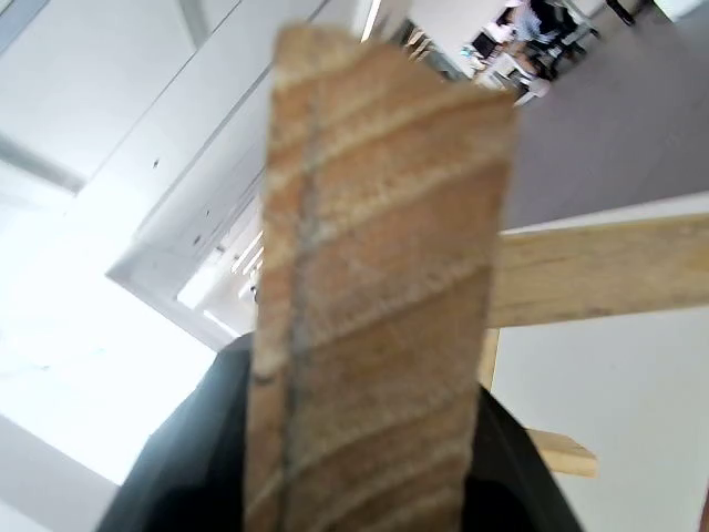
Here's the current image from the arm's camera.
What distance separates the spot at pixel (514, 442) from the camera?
~6.4cm
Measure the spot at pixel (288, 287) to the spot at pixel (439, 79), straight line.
~4.4cm
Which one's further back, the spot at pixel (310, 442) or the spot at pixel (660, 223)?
the spot at pixel (660, 223)
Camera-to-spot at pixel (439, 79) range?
~5.8cm
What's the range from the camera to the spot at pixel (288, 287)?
~5.7cm
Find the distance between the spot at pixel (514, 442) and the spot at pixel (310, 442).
~3.9cm
